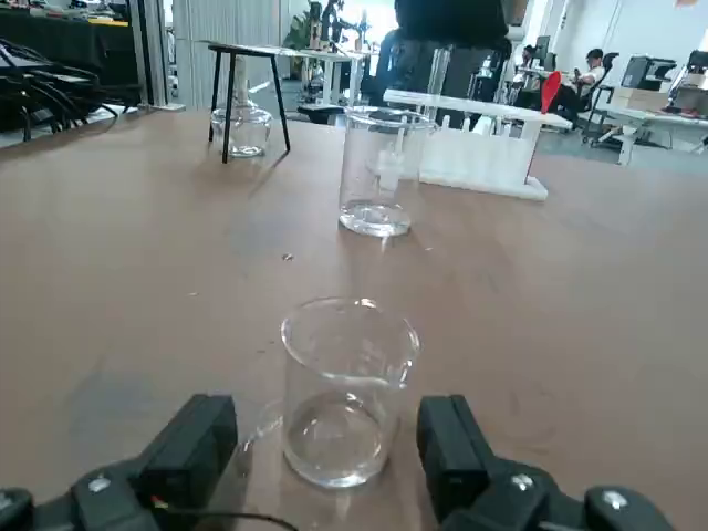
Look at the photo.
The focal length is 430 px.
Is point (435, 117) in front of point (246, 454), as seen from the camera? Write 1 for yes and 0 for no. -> 0
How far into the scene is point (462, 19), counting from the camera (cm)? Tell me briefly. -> The camera is 139.4 cm from point (462, 19).
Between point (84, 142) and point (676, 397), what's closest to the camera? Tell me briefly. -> Point (676, 397) is nearer the lens.
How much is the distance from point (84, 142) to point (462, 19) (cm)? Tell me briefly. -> The distance is about 128.5 cm.
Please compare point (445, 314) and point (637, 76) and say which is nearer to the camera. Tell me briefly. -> Closer: point (445, 314)
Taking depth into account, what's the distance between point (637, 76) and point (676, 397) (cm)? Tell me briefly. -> Roughly 257.6 cm.
